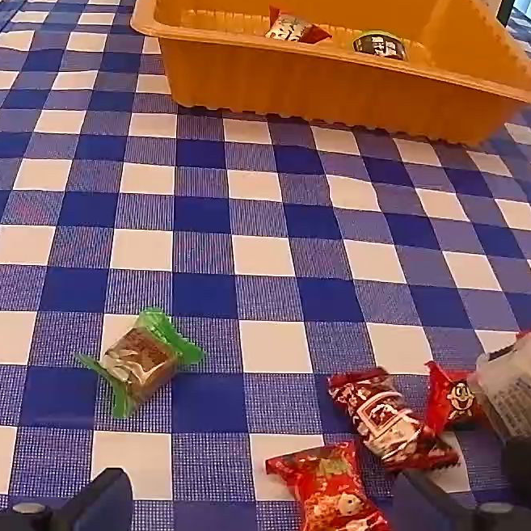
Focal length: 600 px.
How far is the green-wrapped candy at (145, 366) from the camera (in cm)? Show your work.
Physical span ~ 2.4 cm
Edges: (123, 336), (160, 387)
Span in the image = sqrt((160 - 123)**2 + (387 - 336)**2) = 63 px
Depth = focal length * physical span / span in the image = 600 * 2.4 / 63 = 22.9 cm
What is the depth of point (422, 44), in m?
0.49
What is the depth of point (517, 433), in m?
0.21
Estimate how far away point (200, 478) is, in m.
0.20
